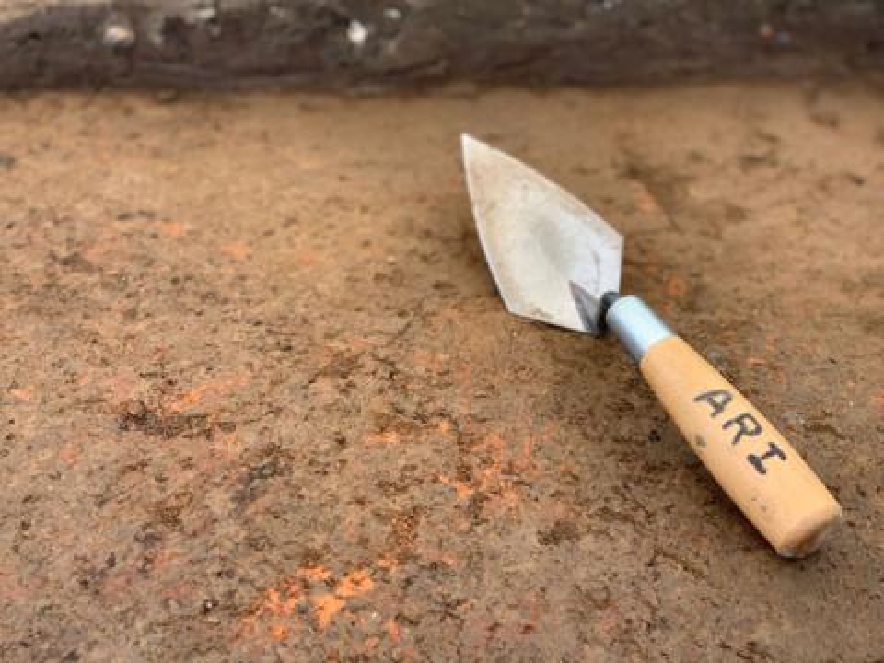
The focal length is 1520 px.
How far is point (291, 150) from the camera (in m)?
0.776
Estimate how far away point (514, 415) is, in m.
0.622
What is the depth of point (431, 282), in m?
0.692
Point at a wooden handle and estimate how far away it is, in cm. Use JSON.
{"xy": [741, 450], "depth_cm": 57.4}
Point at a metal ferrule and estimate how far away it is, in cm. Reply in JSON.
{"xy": [636, 325], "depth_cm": 62.9}
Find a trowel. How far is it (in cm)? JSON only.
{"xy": [592, 301], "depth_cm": 67.3}
